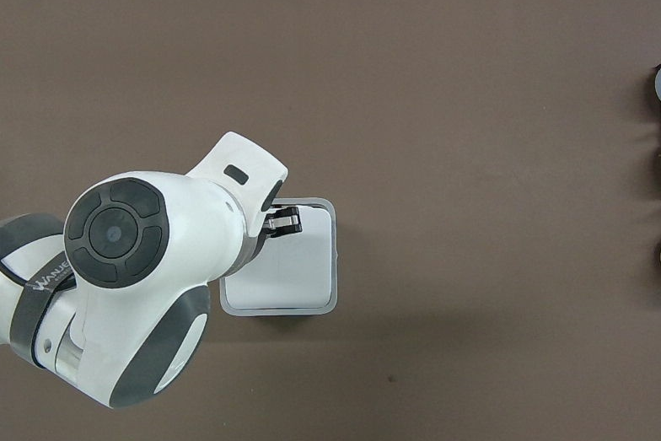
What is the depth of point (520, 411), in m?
0.827
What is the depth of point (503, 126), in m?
0.877
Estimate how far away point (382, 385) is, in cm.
83.6
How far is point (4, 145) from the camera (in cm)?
87.5
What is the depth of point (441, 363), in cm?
83.9
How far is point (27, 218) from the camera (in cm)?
44.8
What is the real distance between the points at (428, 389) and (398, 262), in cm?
18.7
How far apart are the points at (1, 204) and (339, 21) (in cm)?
57.9
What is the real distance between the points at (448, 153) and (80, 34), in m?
0.592
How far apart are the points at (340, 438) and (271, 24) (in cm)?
62.7
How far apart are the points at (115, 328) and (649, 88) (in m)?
0.865
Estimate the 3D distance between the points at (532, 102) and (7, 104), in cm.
80.0
